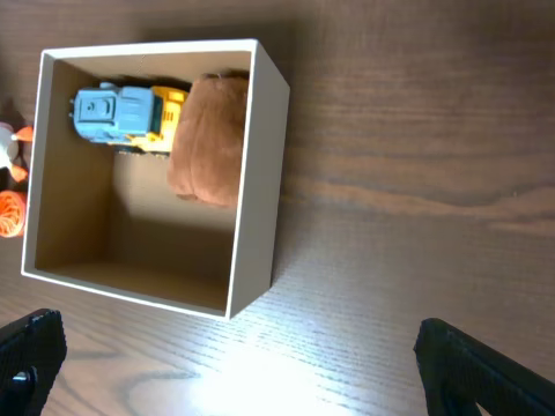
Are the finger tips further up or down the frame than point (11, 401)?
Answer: up
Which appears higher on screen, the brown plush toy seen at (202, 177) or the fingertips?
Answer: the brown plush toy seen at (202, 177)
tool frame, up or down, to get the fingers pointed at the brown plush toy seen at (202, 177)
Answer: down
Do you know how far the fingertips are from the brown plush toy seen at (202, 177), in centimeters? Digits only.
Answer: 18.7
